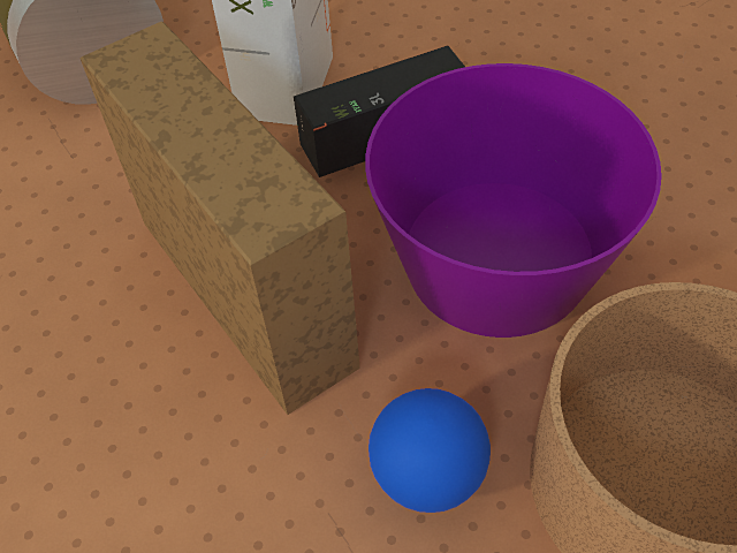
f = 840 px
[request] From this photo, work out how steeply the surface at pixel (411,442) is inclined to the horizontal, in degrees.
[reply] 25
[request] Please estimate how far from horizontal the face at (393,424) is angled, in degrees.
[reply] 37
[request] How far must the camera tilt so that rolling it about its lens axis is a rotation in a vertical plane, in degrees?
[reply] 53
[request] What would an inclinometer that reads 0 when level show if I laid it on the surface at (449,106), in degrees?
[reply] 76
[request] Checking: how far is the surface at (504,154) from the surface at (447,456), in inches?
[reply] 6
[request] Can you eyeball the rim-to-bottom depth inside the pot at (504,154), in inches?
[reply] 2
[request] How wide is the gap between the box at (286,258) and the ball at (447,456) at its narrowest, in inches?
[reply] 1
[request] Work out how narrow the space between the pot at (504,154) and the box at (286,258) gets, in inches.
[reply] 1
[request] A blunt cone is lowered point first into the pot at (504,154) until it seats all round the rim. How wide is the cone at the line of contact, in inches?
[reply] 4
